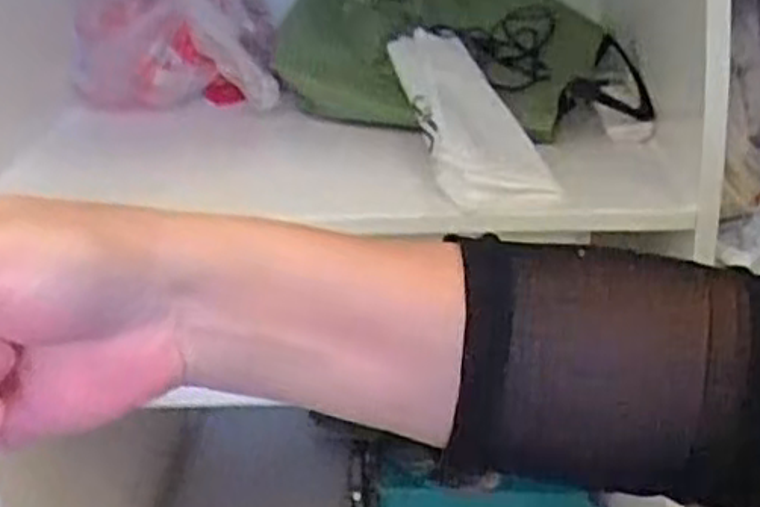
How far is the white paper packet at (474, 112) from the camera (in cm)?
86.3
